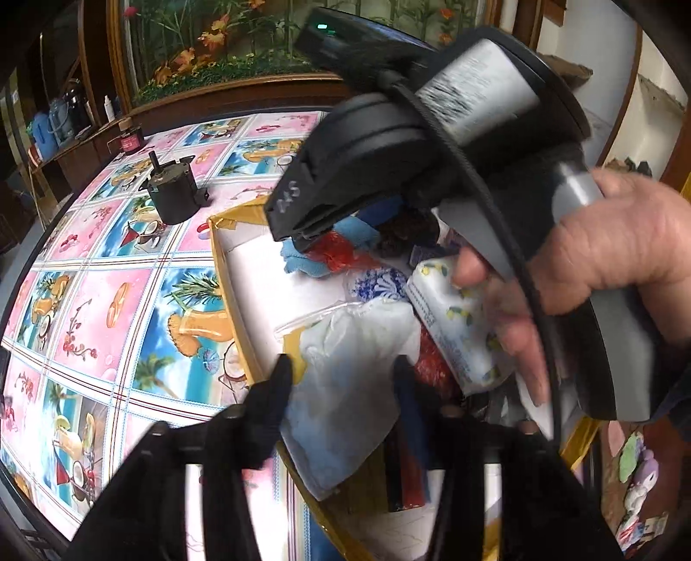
Depth to the spot at pixel (x=366, y=114), please. Measure in metres. Answer in a sentence. -> In camera coordinates, the spot at pixel (x=366, y=114) has a depth of 0.061 m.
how far away is the spot at pixel (x=254, y=294) from the camera in this shot
Measure in metres. Answer in a sentence. -> The camera sees the spot at pixel (x=254, y=294) at a depth of 0.210 m.
Could you estimate how far the spot at pixel (x=422, y=248) is from the camera, in metres? Answer in a sentence. -> In camera coordinates, the spot at pixel (x=422, y=248) has a depth of 0.198 m.
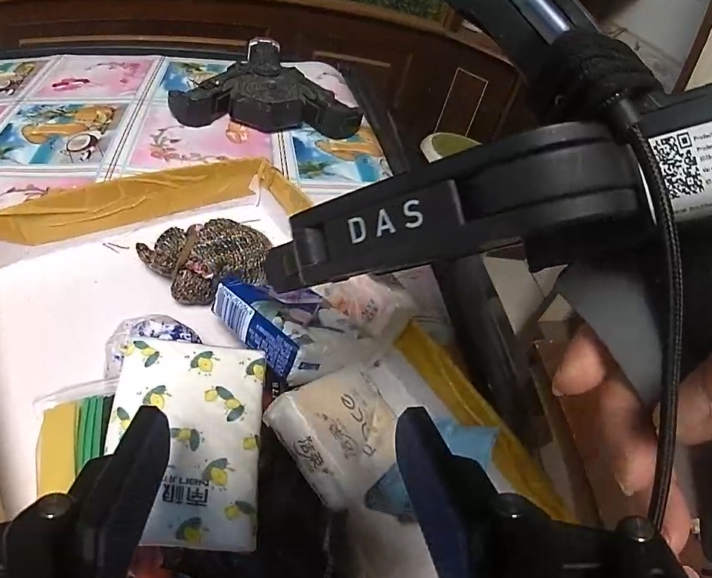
Depth to the spot at pixel (x=626, y=177), please. Measure in metres. Answer in a sentence. -> In camera coordinates, the spot at pixel (x=626, y=177) has a depth of 0.080 m.
how far away is the spot at pixel (x=362, y=492) from the camera in this shot
Measure in metres. Answer in a sentence. -> The camera sees the spot at pixel (x=362, y=492) at a depth of 0.152 m.
Could you estimate how far the spot at pixel (x=662, y=317) is from the camera, in metres? Answer in a sentence. -> In camera coordinates, the spot at pixel (x=662, y=317) has a depth of 0.102 m.
